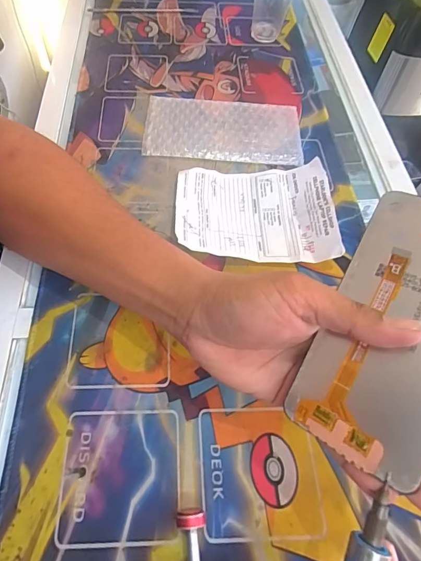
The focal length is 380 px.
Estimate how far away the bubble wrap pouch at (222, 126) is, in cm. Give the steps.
Edges: (144, 125), (300, 137)
Actual span ~ 17.5 cm
Span in the image = sqrt((300 - 144)**2 + (137 - 125)**2) = 156 px
Depth = focal length * actual span / span in the image = 380 * 17.5 / 156 = 42.6 cm
